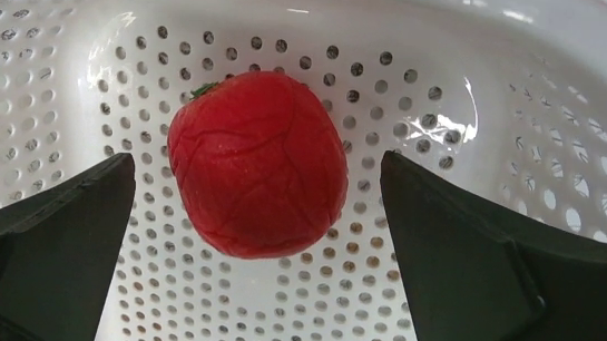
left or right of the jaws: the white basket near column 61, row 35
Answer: left
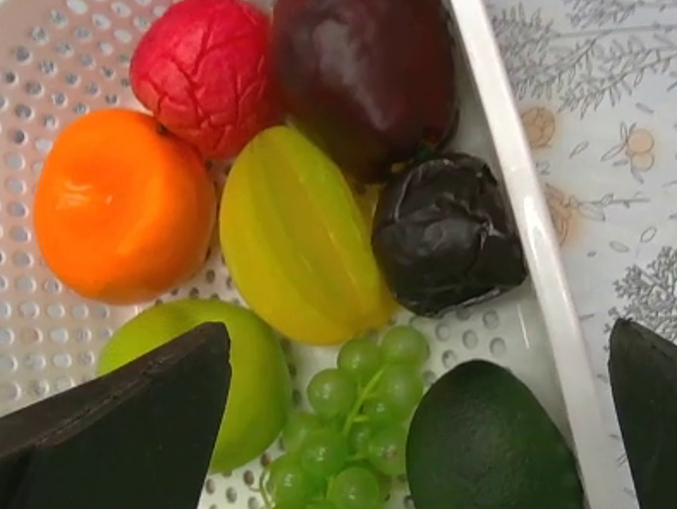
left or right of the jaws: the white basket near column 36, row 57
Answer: left
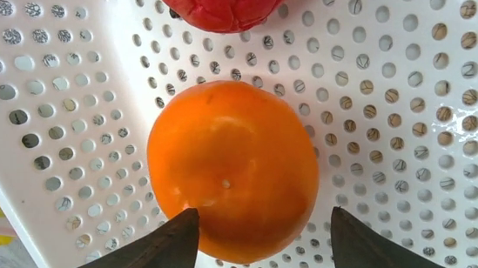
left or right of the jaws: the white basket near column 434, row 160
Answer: right
